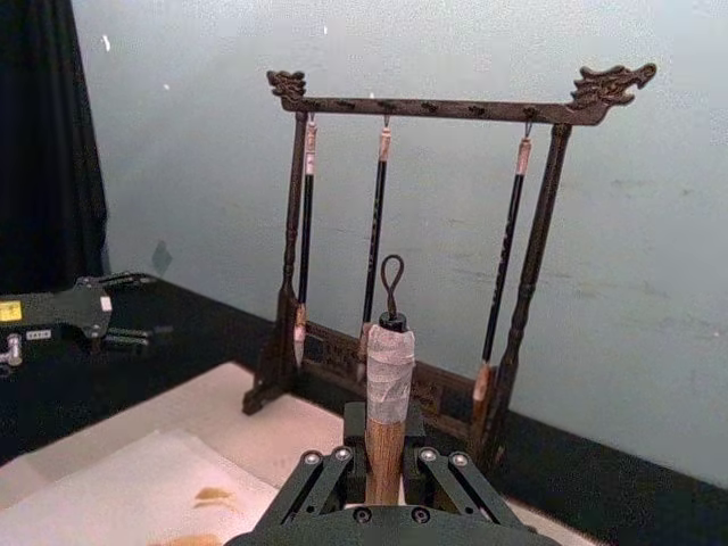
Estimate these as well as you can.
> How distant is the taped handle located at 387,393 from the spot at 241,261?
They're about 26.9 inches apart.
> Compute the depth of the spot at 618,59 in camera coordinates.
It's roughly 16.8 inches from the lens.
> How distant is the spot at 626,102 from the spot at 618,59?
roughly 6.7 inches
